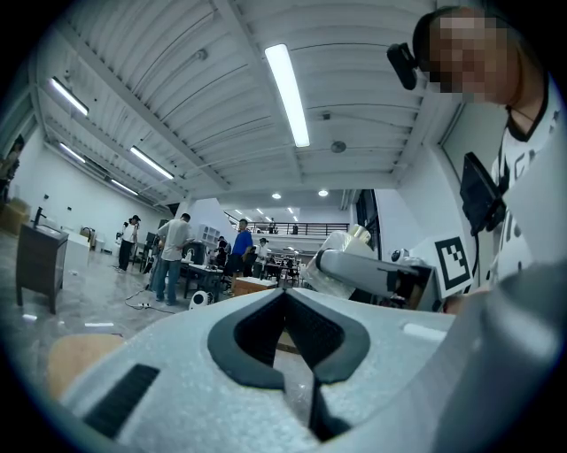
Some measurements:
How far away does the surface at (240,188) sit from the point where this was shot? No need to be exact. Say it as you would aloud. Three hundred nine centimetres.
Quick one: depth of the surface at (222,115)? No need to be exact. Say it as you would aloud. One hundred fifty centimetres.
What's the 3D distance the surface at (222,115) to the surface at (321,126)? No need to be exact. Say it as you would aloud. One hundred forty centimetres.
I'm trying to figure out if the surface at (377,201) or the surface at (194,287) is closer to the camera. Which? The surface at (194,287).
How far does the surface at (321,126) lie from the point of view of this shot? No need to be exact. Say it as you would aloud. One hundred fifty-eight centimetres.
Is the surface at (199,252) or the surface at (305,150) the nearer one? The surface at (305,150).
